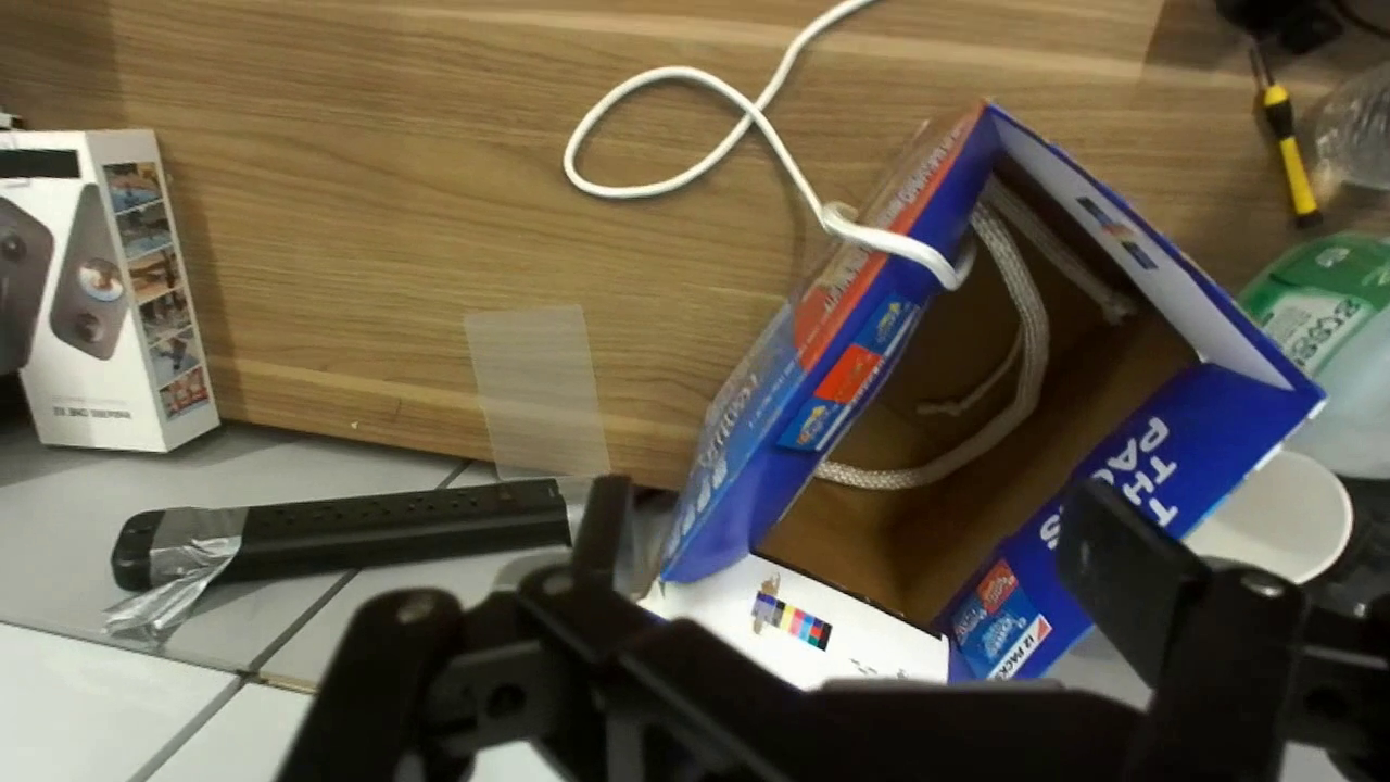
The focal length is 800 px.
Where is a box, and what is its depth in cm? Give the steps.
Pixel: (99, 316)
Endpoints: (54, 132), (122, 449)
Span in pixels = sqrt((122 - 54)**2 + (449 - 132)**2) = 324 px
Actual span ~ 23.0 cm
Distance = focal length * actual span / span in pixels = 800 * 23.0 / 324 = 56.8 cm
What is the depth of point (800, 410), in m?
0.334
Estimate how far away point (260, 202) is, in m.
0.591
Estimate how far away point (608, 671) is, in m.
0.094
